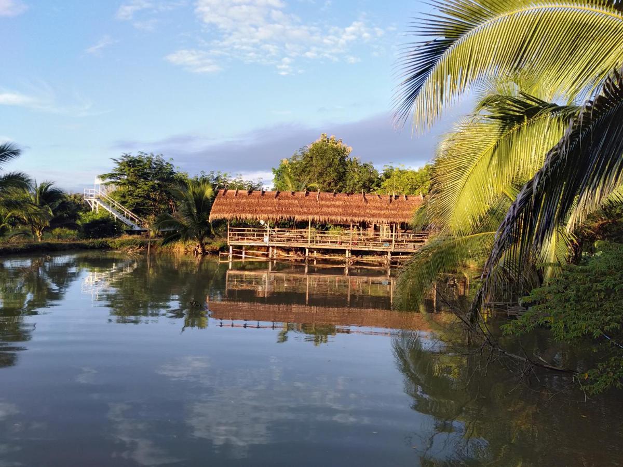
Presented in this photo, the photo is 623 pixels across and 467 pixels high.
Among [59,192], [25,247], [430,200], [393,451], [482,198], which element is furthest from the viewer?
[59,192]

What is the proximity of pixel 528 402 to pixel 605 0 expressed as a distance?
3607 millimetres

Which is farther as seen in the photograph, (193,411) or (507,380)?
(507,380)

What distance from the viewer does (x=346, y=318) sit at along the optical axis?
9.61 meters

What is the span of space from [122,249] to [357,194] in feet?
37.8

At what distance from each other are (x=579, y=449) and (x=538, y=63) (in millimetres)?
2920

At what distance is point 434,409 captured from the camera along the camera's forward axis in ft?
16.3

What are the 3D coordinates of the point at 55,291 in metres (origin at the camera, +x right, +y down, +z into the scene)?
(-5.54, 1.27, 11.52)

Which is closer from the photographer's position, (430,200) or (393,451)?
(393,451)

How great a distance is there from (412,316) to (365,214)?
12241 mm

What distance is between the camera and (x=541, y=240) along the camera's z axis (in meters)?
2.84

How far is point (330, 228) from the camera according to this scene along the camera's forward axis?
25.8 m

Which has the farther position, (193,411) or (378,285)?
(378,285)

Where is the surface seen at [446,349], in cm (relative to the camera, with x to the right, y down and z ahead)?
(186, 160, 733)

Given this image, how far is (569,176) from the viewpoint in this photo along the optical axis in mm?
2857

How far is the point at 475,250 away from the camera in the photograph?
20.9ft

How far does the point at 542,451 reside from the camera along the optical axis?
4066 mm

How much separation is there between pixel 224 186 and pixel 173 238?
31.7 ft

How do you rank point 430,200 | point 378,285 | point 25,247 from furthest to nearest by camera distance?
point 25,247 → point 378,285 → point 430,200

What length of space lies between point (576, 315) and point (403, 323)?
4.59 m

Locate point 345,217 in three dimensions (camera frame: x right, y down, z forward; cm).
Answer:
(139, -65, 2177)

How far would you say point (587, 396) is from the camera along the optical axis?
5.27m

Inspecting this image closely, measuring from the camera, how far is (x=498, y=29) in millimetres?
3574
